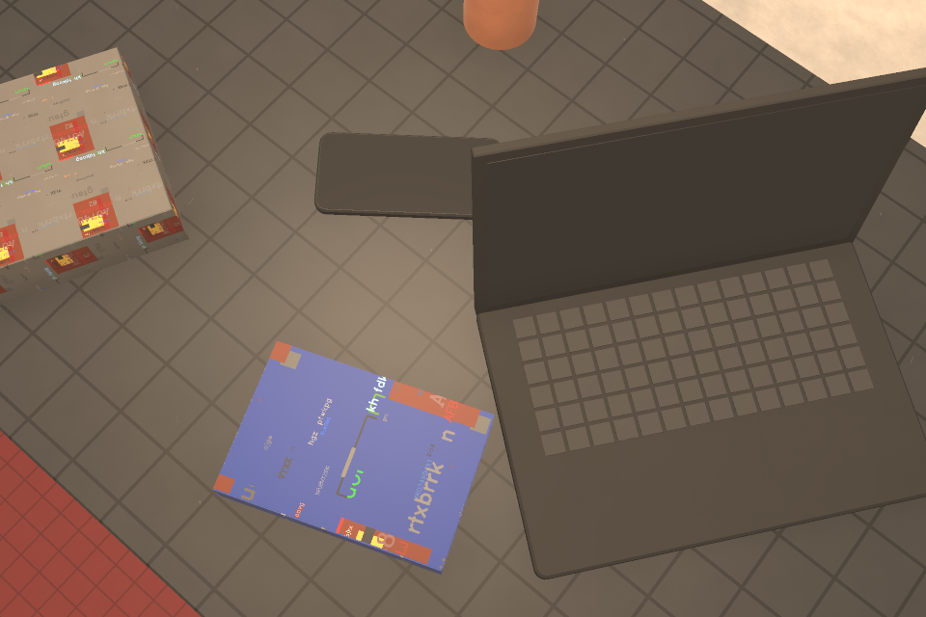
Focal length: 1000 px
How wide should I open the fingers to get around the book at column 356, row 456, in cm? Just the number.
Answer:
12.2
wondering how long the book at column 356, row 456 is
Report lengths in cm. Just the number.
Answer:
17.5
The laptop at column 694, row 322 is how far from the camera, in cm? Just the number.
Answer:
79.4
